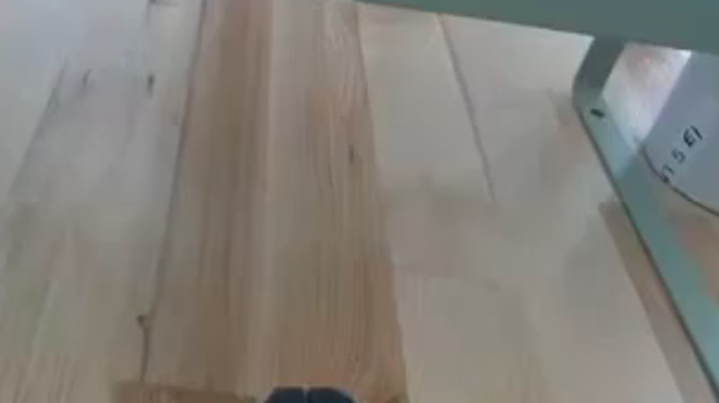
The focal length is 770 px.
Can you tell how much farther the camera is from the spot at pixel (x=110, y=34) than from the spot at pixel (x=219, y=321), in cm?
about 11.3 centimeters

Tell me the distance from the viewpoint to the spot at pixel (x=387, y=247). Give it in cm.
about 28.3 centimeters

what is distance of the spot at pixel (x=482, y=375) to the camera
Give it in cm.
about 24.7 centimeters

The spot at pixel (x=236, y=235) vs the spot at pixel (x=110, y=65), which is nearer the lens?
the spot at pixel (x=236, y=235)

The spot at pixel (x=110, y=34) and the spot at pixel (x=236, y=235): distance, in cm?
about 14.1 centimeters

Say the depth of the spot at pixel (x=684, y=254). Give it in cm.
about 31.6 centimeters

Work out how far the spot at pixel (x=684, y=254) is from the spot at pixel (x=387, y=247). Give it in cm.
about 11.8 centimeters

